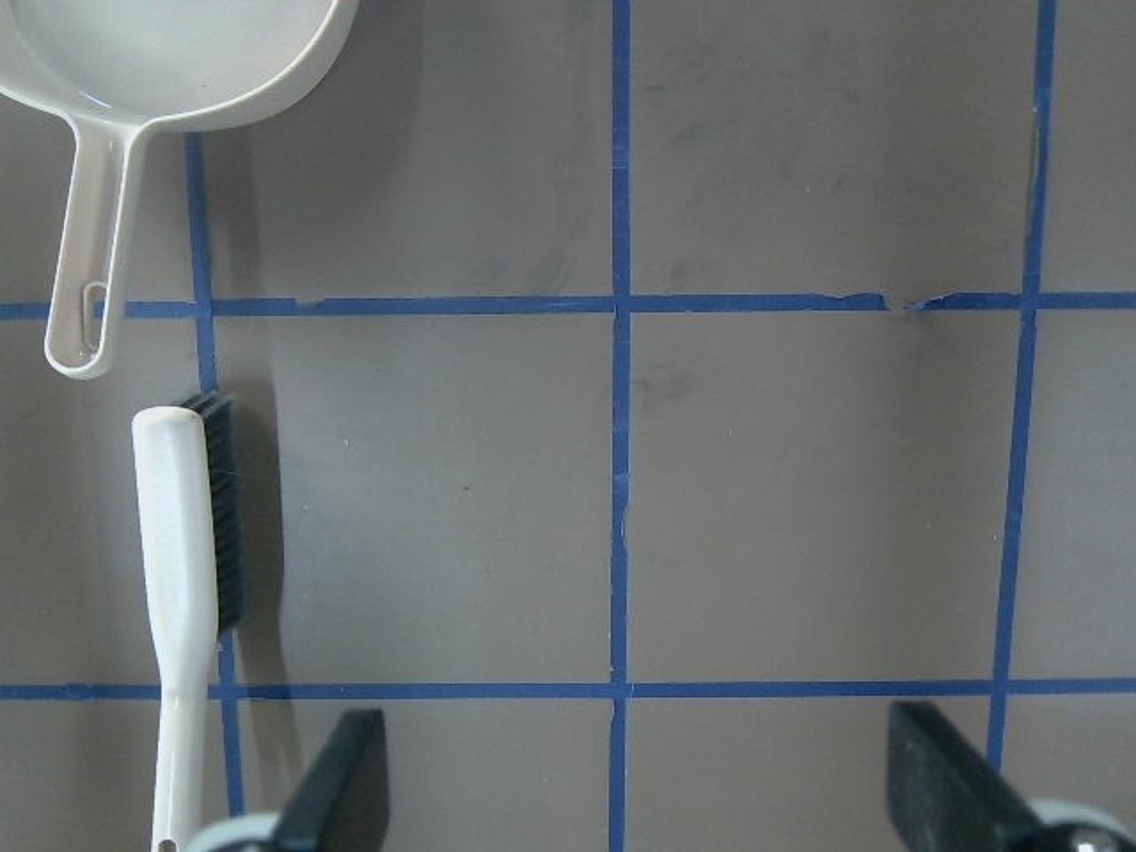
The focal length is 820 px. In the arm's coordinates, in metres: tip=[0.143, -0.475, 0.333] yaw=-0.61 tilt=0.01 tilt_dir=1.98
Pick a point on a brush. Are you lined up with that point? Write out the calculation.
Brush: at (183, 442)
Spot straight below the gripper: (601, 475)
Gap right in the image: about -0.222 m
Gap up in the image: about 0.029 m
Image right, in the arm's axes = (cos(yaw), sin(yaw)) = (cos(-0.61), sin(-0.61)) = (0.820, -0.573)
Image up, in the arm's axes = (-sin(yaw), cos(yaw)) = (0.573, 0.820)
Move = gap right * image right + gap up * image up = -0.222 * (0.820, -0.573) + 0.029 * (0.573, 0.820) = (-0.165, 0.151) m
New position = tip + move = (0.143, -0.475) + (-0.165, 0.151) = (-0.022, -0.324) m
Length of the move = sqrt((-0.165)^2 + 0.151^2) = 0.224 m
Lined up (within 0.02 m)? 0.224 >= 0.02, so no
